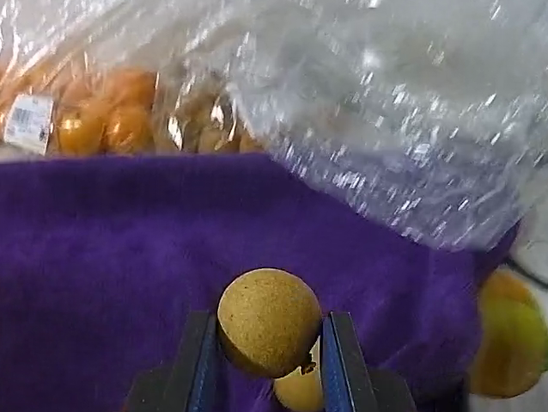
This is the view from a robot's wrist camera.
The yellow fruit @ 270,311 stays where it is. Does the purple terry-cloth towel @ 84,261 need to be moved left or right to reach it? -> right
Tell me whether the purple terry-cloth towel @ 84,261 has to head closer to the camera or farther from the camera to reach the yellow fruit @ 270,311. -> closer
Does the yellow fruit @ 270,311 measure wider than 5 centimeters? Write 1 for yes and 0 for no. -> 0
